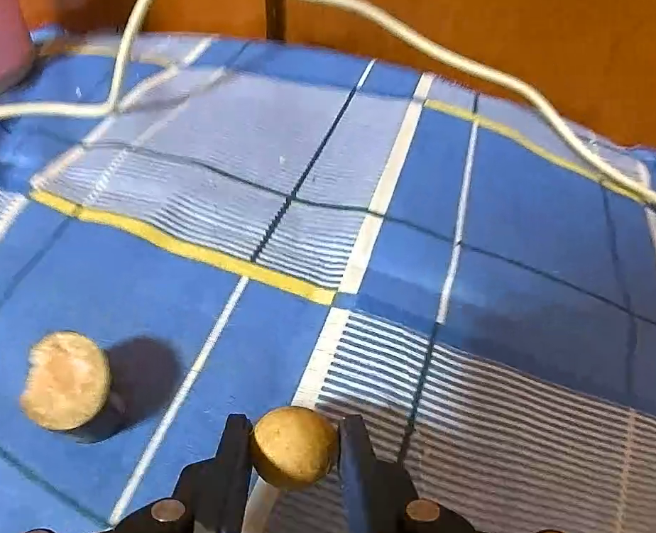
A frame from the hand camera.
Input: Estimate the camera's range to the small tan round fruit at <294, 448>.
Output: 103mm.
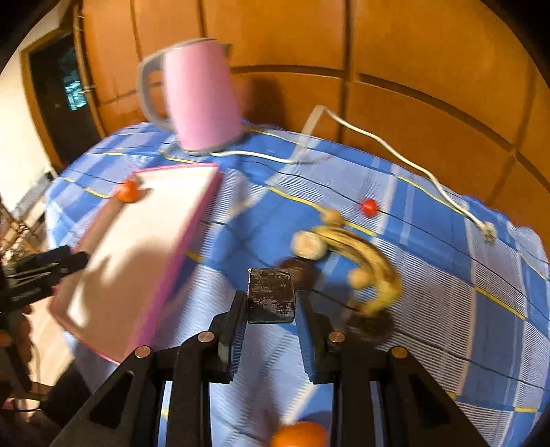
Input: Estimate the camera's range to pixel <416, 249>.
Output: 231mm.
